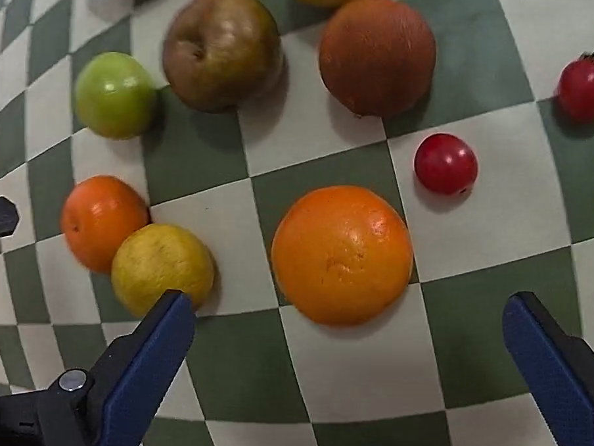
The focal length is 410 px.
If you number the objects in this photo along a horizontal line so that the brownish apple gets a smaller number than the reddish fruit located at (447, 164), do you start counting from the right or left?
A: left B: right
Answer: A
If this photo were rotated 90 degrees clockwise, would the reddish fruit located at (447, 164) end up above or below the brownish apple?
A: above B: below
Answer: B
When grasped by the same hand, would the brownish apple stick out less far from the fingers than the reddish fruit located at (447, 164)?
A: yes B: no
Answer: B
Suppose a gap were cut just big enough for the brownish apple to drop through. Could the reddish fruit located at (447, 164) be dropped through it?
A: yes B: no
Answer: A
If you crop this photo from the top edge downward, is the reddish fruit located at (447, 164) the last of the two to be cut away, compared with the brownish apple?
A: no B: yes
Answer: B
